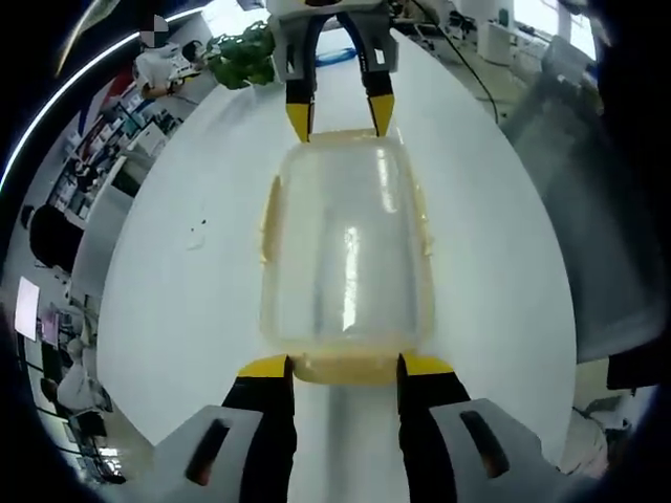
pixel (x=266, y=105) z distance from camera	0.526 metres
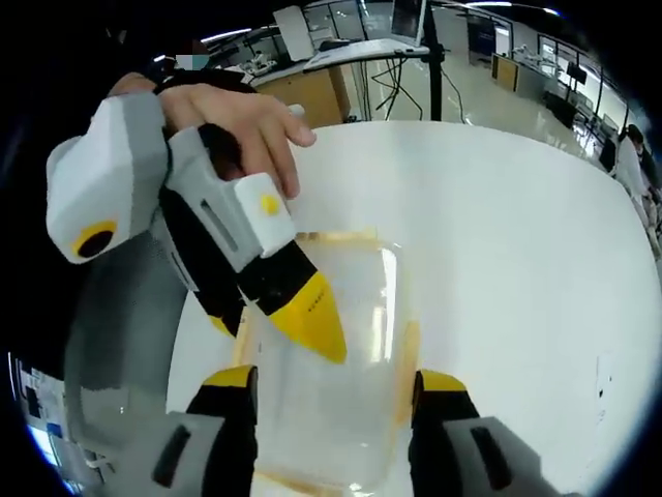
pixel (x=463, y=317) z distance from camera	0.176 metres
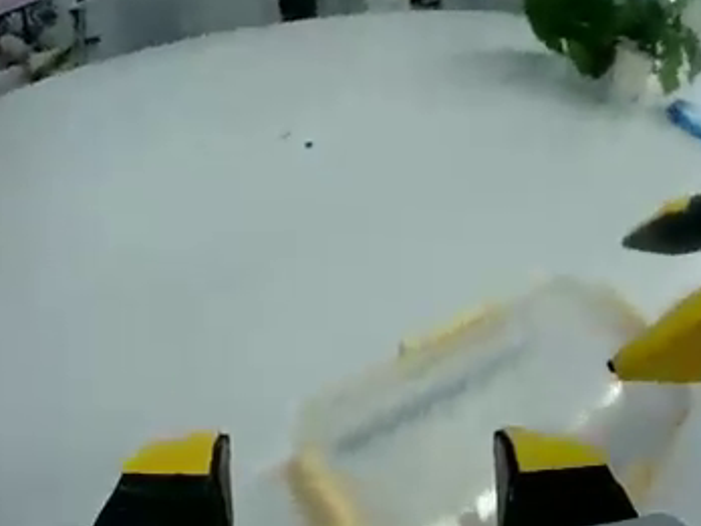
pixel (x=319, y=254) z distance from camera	0.325 metres
